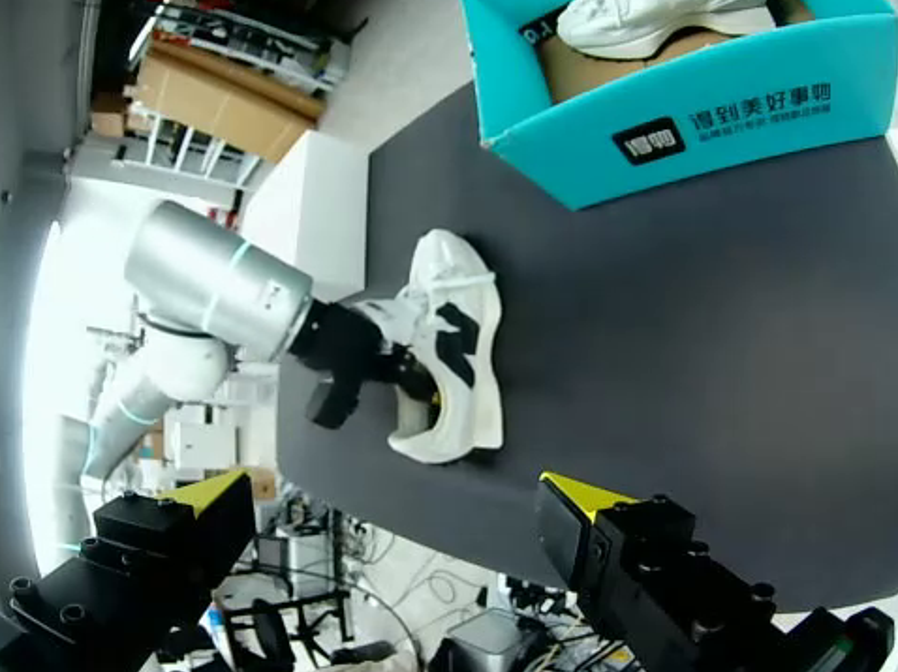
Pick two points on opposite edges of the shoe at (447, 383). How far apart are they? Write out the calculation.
True size ≈ 25.2 cm
Endpoints: (415, 252), (465, 454)
Size in the image = √((465 − 415)² + (454 − 252)²) = 208 px
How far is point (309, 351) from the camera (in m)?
0.375
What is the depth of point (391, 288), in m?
0.642
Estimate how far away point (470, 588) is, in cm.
131.4
